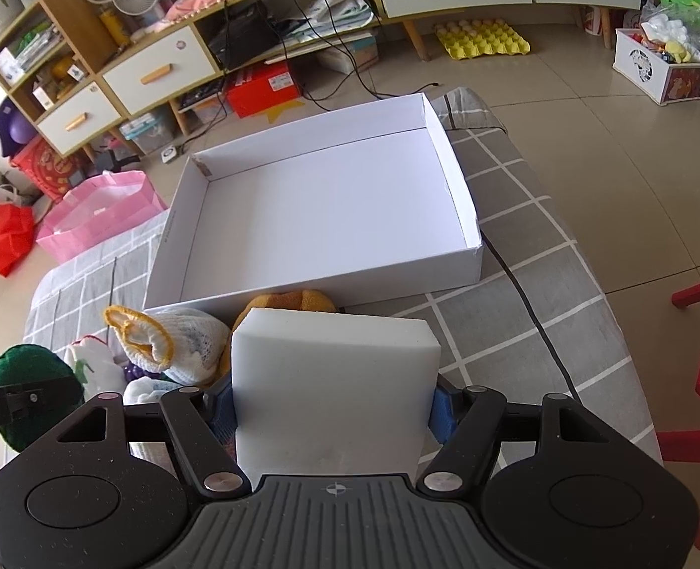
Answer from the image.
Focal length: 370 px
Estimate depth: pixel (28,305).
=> approx. 103.8 centimeters
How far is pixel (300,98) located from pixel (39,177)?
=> approx. 122.2 centimeters
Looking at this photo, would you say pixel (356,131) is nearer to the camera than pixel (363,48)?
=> yep
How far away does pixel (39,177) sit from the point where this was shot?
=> approx. 117.6 centimeters
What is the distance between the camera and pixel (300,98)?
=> approx. 110.4 centimeters
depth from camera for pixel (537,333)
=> approx. 25.6 centimeters
